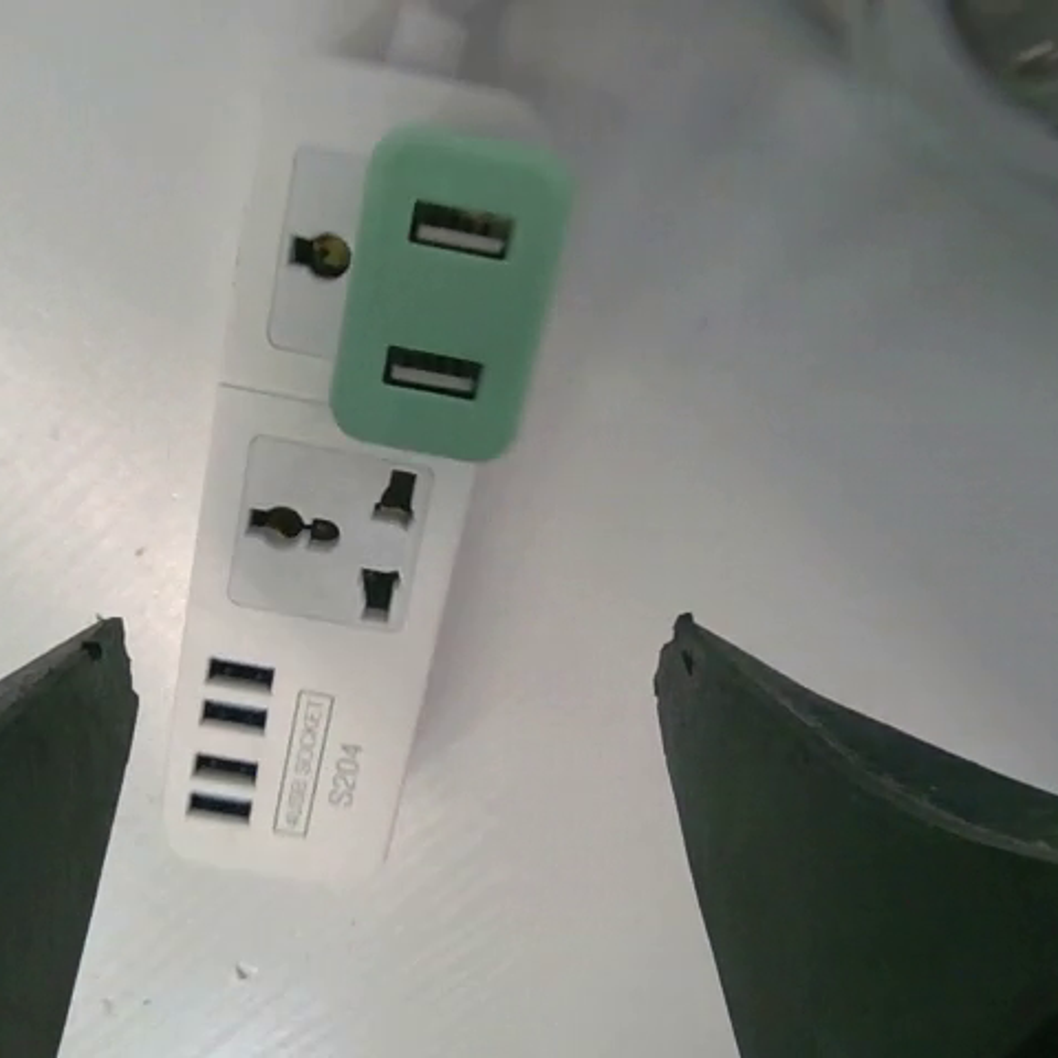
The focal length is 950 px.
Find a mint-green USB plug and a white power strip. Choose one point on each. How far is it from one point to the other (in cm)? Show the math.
Mint-green USB plug: pixel (459, 236), depth: about 11.8 cm
White power strip: pixel (331, 523), depth: about 17.7 cm
Offset across the image: about 4.1 cm
Depth offset = 17.7 - 11.8 = 5.9 cm
Straight-line distance = sqrt(offset across the image^2 + depth offset^2) = sqrt(4.1^2 + 5.9^2) = 7.2 cm
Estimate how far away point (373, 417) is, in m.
0.124
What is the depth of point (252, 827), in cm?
19.8
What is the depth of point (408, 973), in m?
0.248
